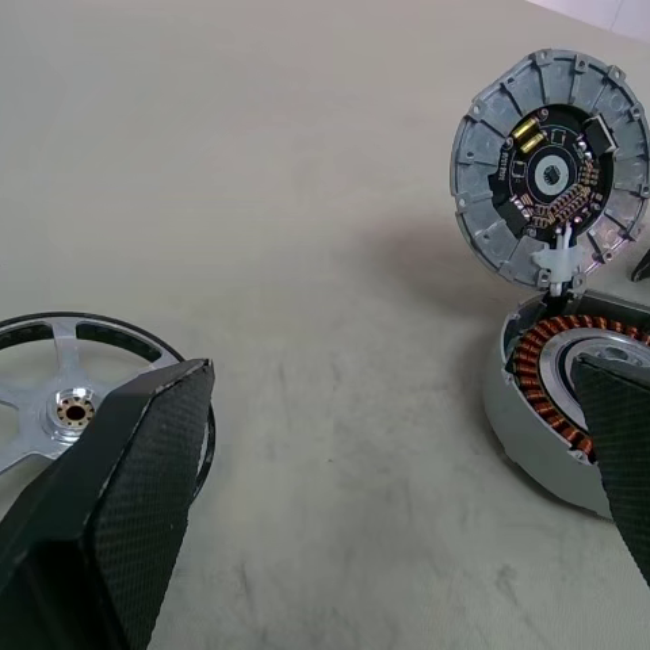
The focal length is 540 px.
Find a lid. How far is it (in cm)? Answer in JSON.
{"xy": [554, 145], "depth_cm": 19.2}
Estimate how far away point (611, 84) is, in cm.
18.7
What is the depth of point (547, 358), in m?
0.184
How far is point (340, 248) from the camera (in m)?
0.253
